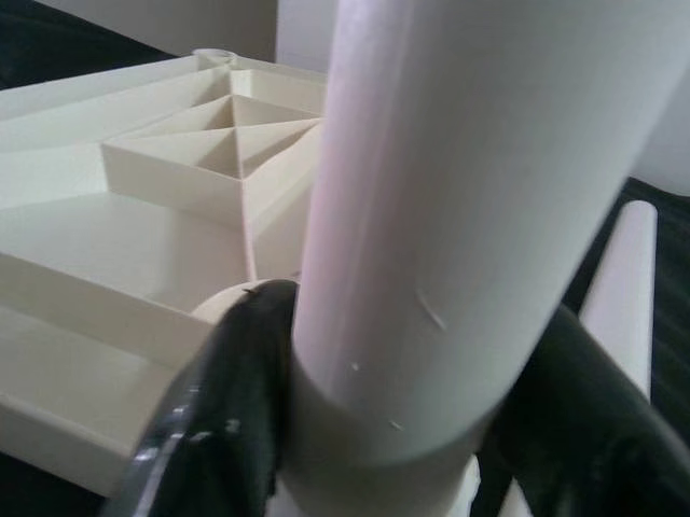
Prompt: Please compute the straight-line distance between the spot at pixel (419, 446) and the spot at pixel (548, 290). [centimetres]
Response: 2.9 cm

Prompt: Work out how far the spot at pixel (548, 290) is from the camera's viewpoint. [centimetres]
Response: 5.6 cm

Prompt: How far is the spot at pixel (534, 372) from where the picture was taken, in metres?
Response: 0.061 m

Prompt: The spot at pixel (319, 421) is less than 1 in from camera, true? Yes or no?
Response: no

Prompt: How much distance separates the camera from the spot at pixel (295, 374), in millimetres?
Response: 65 mm

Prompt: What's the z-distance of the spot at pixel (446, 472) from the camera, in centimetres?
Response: 6.7 cm

